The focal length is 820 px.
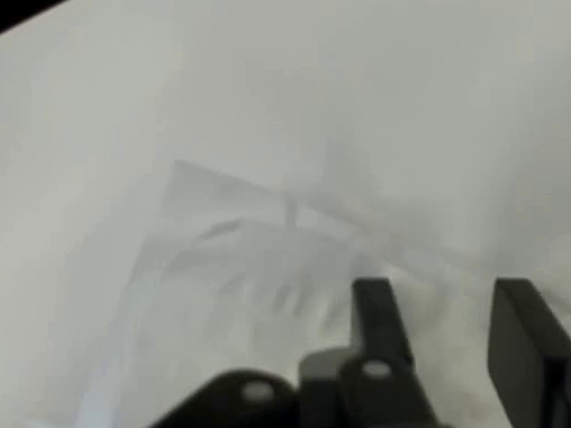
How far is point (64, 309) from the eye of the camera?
0.229 meters

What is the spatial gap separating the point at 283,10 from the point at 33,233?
0.310 feet

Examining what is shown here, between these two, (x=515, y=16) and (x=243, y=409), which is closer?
(x=243, y=409)

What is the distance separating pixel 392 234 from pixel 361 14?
0.163 feet

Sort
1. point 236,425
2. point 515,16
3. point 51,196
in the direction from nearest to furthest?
point 236,425 < point 515,16 < point 51,196

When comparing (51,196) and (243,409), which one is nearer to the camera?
(243,409)

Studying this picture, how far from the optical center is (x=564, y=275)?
0.176m

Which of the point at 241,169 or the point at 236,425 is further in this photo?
the point at 241,169

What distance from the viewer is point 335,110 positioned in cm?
19.0

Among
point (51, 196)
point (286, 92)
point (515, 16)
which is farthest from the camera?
point (51, 196)

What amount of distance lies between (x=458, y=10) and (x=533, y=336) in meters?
0.074

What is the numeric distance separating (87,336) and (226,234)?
5.4 cm

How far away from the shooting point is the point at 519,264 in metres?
0.180

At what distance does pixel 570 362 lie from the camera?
5.06 inches

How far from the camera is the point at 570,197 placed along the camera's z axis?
0.568 ft

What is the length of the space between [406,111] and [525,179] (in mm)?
30

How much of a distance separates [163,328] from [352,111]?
73 mm

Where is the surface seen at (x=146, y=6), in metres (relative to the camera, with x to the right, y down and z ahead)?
(-0.034, -0.051, 0.204)

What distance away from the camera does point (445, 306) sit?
187 mm

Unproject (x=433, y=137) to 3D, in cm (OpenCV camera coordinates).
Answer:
(3.3, -1.7, 18.2)

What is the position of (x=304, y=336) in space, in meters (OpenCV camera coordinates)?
(0.004, 0.029, 0.197)

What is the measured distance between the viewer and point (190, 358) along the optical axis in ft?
0.676

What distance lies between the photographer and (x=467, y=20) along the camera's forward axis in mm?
176
